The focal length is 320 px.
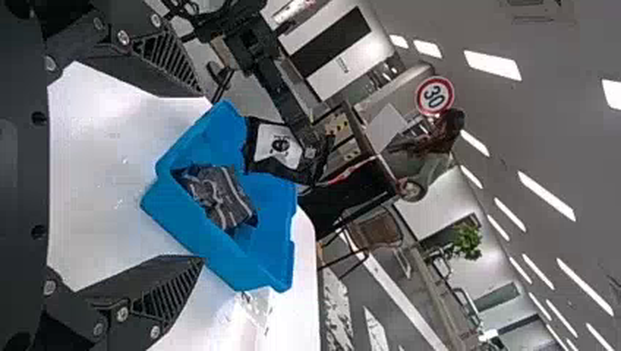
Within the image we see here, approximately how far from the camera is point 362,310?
2939 mm

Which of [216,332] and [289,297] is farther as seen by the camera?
[289,297]

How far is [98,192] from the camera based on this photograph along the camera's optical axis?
348 millimetres

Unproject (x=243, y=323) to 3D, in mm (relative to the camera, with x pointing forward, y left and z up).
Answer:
(428, 97, -203)

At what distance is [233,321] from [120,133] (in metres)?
0.29

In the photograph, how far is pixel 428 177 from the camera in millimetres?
1963

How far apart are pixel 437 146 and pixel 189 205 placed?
6.554 ft

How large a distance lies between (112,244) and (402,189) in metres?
1.65

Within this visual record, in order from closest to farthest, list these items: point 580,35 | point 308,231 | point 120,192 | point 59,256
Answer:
point 59,256 < point 120,192 < point 308,231 < point 580,35

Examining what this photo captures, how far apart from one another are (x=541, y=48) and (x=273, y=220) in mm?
3567

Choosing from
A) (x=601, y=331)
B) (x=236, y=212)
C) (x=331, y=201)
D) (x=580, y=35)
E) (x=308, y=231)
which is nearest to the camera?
(x=236, y=212)

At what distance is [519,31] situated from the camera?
320.0 centimetres

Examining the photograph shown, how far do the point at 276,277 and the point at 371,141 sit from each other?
1539 mm

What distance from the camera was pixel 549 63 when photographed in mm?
3037

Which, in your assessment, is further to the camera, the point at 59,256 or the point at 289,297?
the point at 289,297

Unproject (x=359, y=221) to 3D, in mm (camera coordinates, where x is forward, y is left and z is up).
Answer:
(2757, -381, -412)

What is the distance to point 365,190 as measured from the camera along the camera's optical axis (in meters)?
2.04

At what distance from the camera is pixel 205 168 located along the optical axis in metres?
0.52

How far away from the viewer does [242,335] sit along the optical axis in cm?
41.2

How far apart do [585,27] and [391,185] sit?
7.075 ft

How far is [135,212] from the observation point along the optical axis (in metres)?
0.38

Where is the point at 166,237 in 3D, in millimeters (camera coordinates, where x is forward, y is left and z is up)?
(398, 187, -80)

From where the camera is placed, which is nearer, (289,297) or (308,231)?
(289,297)
